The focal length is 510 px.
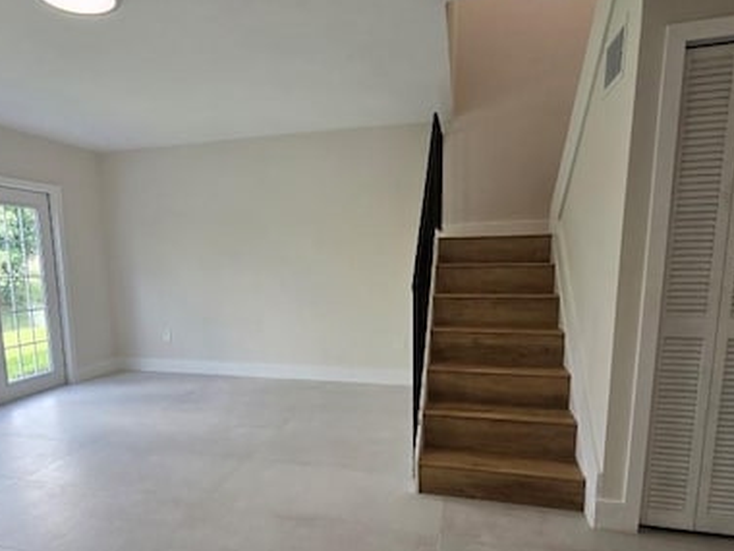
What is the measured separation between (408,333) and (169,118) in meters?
2.86

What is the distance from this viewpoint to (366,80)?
3.74m

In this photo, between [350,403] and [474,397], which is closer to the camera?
[474,397]

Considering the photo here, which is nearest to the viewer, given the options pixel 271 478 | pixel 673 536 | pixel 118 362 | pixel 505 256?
pixel 673 536

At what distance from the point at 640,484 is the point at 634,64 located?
5.84ft

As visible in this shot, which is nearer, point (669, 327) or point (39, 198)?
point (669, 327)

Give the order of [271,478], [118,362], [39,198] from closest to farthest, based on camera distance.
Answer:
[271,478] < [39,198] < [118,362]

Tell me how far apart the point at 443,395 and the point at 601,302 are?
3.27ft

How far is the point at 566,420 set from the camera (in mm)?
2825

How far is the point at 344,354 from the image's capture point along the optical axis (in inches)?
203

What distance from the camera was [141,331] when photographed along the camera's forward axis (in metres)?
5.58

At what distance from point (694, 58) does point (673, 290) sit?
900mm

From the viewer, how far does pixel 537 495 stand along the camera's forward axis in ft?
8.52

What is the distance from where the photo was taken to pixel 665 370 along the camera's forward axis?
239 centimetres

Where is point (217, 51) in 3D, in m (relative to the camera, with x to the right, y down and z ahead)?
(-0.89, -1.27, 3.08)

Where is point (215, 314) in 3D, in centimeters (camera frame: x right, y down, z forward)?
(-166, 43, 538)

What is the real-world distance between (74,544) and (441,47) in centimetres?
326

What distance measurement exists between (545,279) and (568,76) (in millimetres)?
1950

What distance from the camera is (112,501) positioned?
244 cm

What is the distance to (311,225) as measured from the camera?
5150 millimetres

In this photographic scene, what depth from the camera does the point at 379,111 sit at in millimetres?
4525

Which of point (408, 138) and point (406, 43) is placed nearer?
point (406, 43)

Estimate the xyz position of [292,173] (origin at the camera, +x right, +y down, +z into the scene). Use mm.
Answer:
(-769, -971, 5172)
